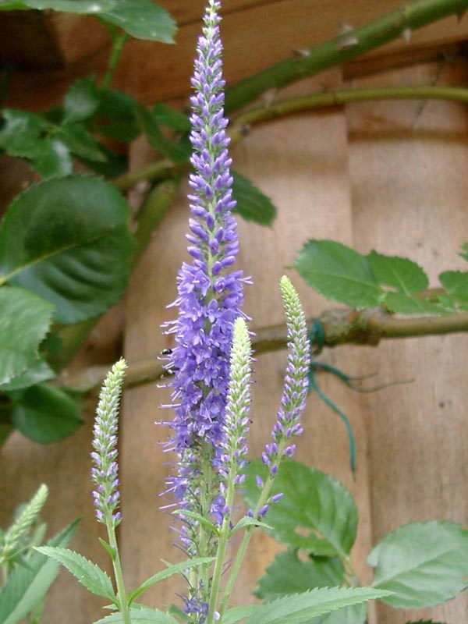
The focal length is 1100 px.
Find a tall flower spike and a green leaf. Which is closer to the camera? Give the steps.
Tall flower spike: pixel (292, 383), depth ≈ 46.1 cm
Green leaf: pixel (307, 508), depth ≈ 61.2 cm
Comparison: 46.1 < 61.2
Closer to the camera: tall flower spike
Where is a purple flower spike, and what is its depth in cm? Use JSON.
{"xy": [107, 448], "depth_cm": 44.5}
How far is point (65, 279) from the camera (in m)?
0.727
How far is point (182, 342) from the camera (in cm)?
46.7
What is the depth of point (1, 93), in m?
0.862
